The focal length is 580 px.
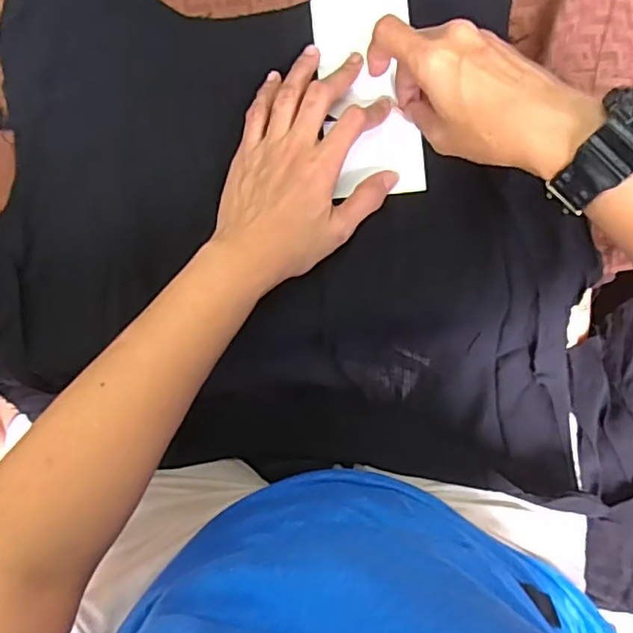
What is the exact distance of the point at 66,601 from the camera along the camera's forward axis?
29.4 centimetres

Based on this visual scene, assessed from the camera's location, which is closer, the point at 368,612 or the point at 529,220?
the point at 368,612

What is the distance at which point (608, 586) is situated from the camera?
54.7cm

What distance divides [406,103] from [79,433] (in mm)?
302

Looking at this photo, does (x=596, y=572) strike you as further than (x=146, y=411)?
Yes

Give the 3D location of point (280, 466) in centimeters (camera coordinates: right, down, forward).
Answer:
(-3.6, 15.0, 58.3)

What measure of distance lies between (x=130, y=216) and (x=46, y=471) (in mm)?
192

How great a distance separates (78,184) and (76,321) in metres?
0.098

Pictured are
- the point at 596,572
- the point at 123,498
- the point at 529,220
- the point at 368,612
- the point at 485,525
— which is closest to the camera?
the point at 368,612

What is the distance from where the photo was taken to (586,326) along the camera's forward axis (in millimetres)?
547

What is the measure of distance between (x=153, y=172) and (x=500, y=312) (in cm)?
27.6

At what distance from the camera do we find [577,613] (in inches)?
17.94

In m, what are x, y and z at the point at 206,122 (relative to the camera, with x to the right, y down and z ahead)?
(-0.082, -0.145, 0.430)

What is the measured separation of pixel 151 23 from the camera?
42.7 cm

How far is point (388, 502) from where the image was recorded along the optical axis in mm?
444

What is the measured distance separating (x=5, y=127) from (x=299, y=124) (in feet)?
0.718

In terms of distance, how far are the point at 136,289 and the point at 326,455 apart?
26.4 cm

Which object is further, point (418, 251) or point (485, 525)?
point (485, 525)

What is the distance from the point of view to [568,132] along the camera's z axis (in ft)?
0.994

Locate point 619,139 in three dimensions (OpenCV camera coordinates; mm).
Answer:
(152, -89, 286)

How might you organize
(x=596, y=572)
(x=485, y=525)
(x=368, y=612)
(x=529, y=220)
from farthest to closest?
(x=596, y=572) → (x=485, y=525) → (x=529, y=220) → (x=368, y=612)

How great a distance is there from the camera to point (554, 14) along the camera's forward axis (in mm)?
415

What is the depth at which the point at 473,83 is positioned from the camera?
1.068ft
